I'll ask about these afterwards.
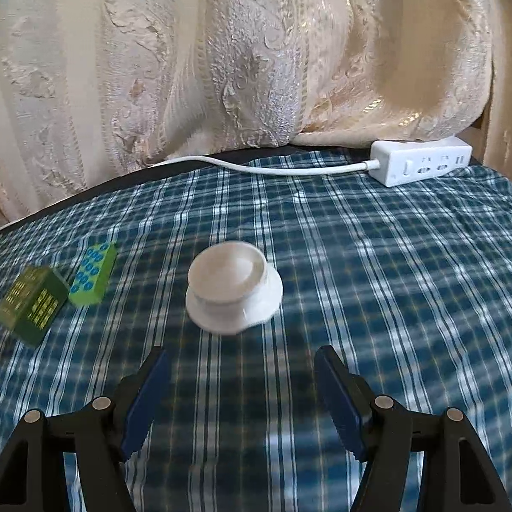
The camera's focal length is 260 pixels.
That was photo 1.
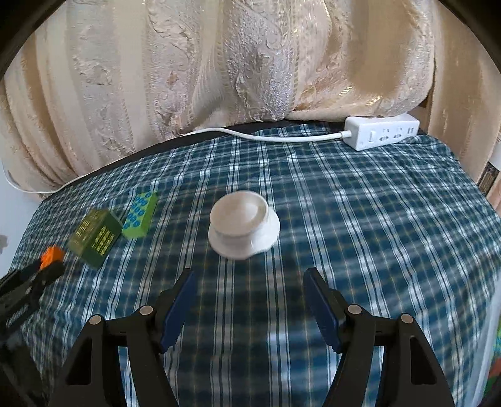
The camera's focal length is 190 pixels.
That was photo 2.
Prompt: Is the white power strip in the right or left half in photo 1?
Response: right

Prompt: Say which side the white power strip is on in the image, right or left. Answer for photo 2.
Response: right

